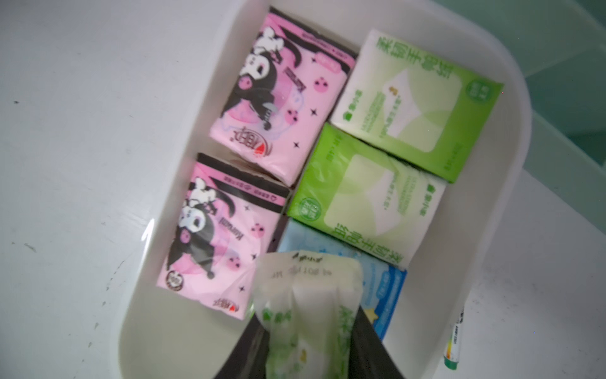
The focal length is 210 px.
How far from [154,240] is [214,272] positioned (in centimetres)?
3.3

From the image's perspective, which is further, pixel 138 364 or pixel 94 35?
pixel 94 35

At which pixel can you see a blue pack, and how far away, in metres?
(384, 288), 0.116 metres

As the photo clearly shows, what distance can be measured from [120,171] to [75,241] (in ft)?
0.209

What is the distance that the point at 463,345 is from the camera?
0.590 feet

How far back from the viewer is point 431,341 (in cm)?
11.5

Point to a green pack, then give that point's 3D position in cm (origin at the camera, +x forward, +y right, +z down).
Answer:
(308, 288), at (6.9, 0.2, 3.0)

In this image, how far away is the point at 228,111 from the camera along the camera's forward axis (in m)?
0.109

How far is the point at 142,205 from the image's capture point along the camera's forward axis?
6.68 inches

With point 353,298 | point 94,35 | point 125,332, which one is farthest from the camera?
point 94,35

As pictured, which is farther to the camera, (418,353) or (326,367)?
(418,353)

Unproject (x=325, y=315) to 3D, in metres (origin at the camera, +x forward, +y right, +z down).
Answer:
(0.070, 0.007, 0.039)

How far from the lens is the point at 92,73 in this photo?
0.539ft

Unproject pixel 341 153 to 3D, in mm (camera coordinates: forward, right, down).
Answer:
(109, 20, -17)

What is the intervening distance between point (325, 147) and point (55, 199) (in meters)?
0.218

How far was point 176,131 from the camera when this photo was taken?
16.7cm

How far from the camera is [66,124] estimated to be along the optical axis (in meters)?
0.165

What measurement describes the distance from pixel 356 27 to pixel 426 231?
10.6 cm

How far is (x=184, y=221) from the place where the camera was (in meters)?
0.110
